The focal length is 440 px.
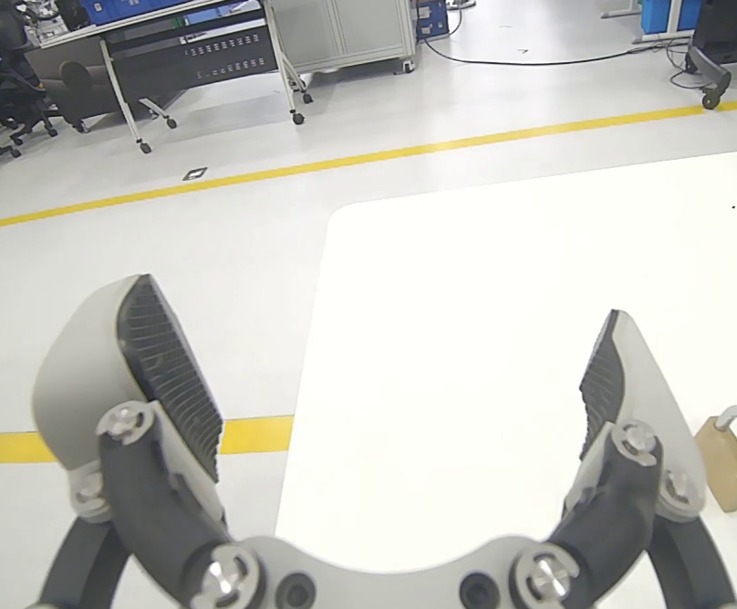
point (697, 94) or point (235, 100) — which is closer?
point (697, 94)

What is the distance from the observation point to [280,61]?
2.573 m

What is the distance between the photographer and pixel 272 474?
1102mm

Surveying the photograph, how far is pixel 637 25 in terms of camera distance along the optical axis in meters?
2.664

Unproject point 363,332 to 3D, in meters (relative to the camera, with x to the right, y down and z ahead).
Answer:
(-0.004, 0.025, 0.389)

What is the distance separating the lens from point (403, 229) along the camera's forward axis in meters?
0.472

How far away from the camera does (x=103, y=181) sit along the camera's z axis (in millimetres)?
2733

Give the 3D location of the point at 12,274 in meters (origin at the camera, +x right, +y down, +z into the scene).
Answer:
(-1.732, -0.145, 2.156)

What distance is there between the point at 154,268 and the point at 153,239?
249mm

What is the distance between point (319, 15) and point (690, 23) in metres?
2.318

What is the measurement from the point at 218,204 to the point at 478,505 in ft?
7.056

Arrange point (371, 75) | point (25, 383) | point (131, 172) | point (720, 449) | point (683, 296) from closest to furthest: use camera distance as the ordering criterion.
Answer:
point (720, 449) → point (683, 296) → point (25, 383) → point (131, 172) → point (371, 75)

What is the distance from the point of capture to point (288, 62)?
278.3 centimetres

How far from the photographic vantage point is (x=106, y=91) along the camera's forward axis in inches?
131.11

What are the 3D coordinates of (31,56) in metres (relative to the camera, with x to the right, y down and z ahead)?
(-2.526, -1.849, 3.212)

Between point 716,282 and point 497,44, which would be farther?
point 497,44

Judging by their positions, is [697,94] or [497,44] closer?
[697,94]

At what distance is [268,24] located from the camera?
8.170 feet

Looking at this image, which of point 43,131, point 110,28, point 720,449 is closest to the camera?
point 720,449

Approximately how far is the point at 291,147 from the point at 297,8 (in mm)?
1113

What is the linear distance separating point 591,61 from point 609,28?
0.606m

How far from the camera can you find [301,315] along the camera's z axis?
4.885 ft

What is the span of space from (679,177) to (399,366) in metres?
0.372
